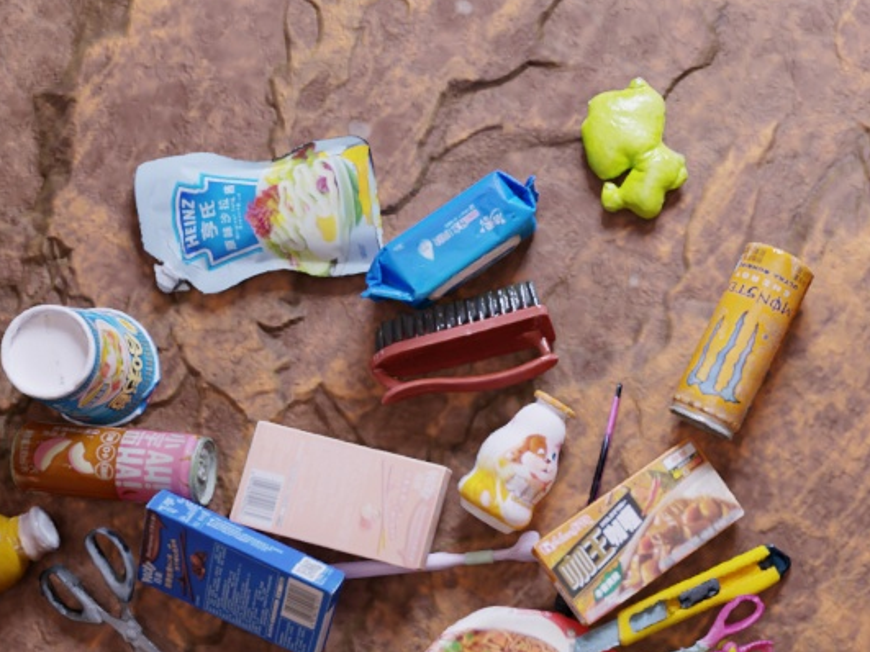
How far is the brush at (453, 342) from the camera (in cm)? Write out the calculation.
Edges: (373, 372), (552, 324)
Physical size across the line of sight ≈ 14.4 cm
Size in pixels = √((552 − 373)² + (372 − 324)²) = 185 px
Focal length ≈ 1500 px
Depth = focal length × physical size ÷ size in pixels = 1500 × 14.4 ÷ 185 = 116.8 cm
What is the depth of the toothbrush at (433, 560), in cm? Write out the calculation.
Edges: (344, 576), (537, 542)
Physical size across the line of sight ≈ 15.4 cm
Size in pixels = √((537 − 344)² + (576 − 542)²) = 196 px
Depth = focal length × physical size ÷ size in pixels = 1500 × 15.4 ÷ 196 = 117.9 cm
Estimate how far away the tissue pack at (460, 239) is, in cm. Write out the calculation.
Edges: (363, 296), (532, 179)
Physical size across the line of sight ≈ 15.8 cm
Size in pixels = √((532 − 363)² + (296 − 179)²) = 206 px
Depth = focal length × physical size ÷ size in pixels = 1500 × 15.8 ÷ 206 = 115.0 cm
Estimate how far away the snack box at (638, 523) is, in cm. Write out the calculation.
Edges: (555, 588), (719, 476)
Physical size across the line of sight ≈ 15.2 cm
Size in pixels = √((719 − 555)² + (588 − 476)²) = 199 px
Depth = focal length × physical size ÷ size in pixels = 1500 × 15.2 ÷ 199 = 114.6 cm
